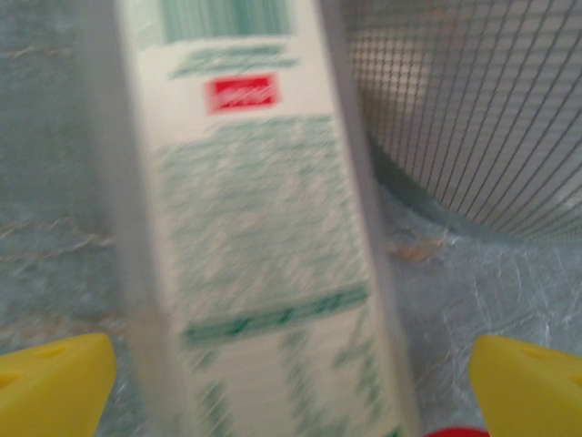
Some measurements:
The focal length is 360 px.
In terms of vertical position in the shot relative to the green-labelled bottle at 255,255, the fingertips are further down.
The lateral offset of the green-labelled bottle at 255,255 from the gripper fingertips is 0.7 cm left.
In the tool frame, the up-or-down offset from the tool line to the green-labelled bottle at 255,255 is 3.7 cm up.
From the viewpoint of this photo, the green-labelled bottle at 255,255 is 6.7 cm away.
